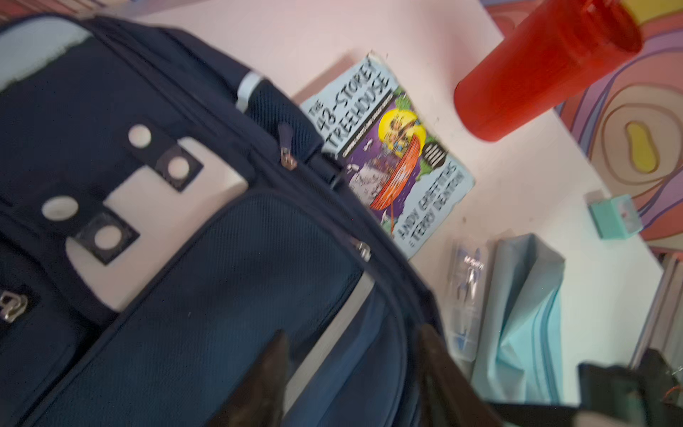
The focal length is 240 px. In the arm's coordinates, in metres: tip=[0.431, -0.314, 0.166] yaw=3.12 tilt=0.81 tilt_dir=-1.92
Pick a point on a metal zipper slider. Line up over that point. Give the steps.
Metal zipper slider: pixel (285, 132)
Spot straight below the gripper: (293, 310)
Gap right in the image ≈ -0.023 m
Gap up in the image ≈ 0.133 m
Image right, in the arm's axes = (cos(yaw), sin(yaw)) = (cos(3.12), sin(3.12)) = (-1.000, 0.022)
Image up, in the arm's axes = (-sin(yaw), cos(yaw)) = (-0.022, -1.000)
Move = gap right × image right + gap up × image up = -0.023 × (-1.000, 0.022) + 0.133 × (-0.022, -1.000) = (0.020, -0.134) m
New position = tip + move = (0.431, -0.314) + (0.020, -0.134) = (0.451, -0.448) m
Length of the move = √(0.020² + (-0.134)²) = 0.135 m
Already lined up (within 0.02 m)? 0.135 ≥ 0.02, so no
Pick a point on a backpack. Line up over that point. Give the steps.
Backpack: pixel (188, 235)
Spot straight below the gripper: (293, 310)
Gap right in the image ≈ -0.081 m
Gap up in the image ≈ 0.053 m
Image right, in the arm's axes = (cos(yaw), sin(yaw)) = (cos(3.12), sin(3.12)) = (-1.000, 0.022)
Image up, in the arm's axes = (-sin(yaw), cos(yaw)) = (-0.022, -1.000)
Move = gap right × image right + gap up × image up = -0.081 × (-1.000, 0.022) + 0.053 × (-0.022, -1.000) = (0.080, -0.055) m
New position = tip + move = (0.431, -0.314) + (0.080, -0.055) = (0.511, -0.369) m
Length of the move = √(0.080² + (-0.055)²) = 0.097 m
Already lined up (within 0.02 m)? 0.097 ≥ 0.02, so no
